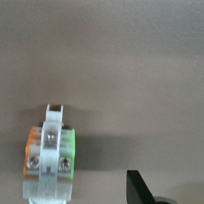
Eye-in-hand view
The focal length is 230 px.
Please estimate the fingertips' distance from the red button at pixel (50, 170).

That's about 3.5 centimeters.

